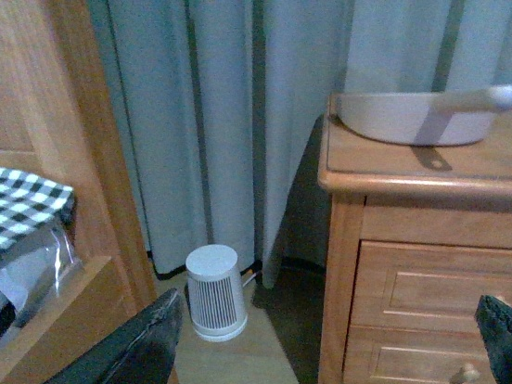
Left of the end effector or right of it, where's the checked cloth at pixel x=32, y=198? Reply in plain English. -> To line up with the checked cloth, the gripper must shift left.
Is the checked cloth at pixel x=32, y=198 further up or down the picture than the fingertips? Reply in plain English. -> In the picture, the checked cloth at pixel x=32, y=198 appears further up.
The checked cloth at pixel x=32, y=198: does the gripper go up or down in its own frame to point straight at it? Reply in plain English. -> For pointing at the checked cloth at pixel x=32, y=198, the required vertical shift in gripper coordinates is down.
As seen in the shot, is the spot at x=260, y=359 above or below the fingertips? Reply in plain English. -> In the shot, the spot at x=260, y=359 is below the fingertips.
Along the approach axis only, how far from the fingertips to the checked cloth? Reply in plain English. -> The forward distance from the fingertips along the gripper's axis to the checked cloth is 26.4 centimeters.
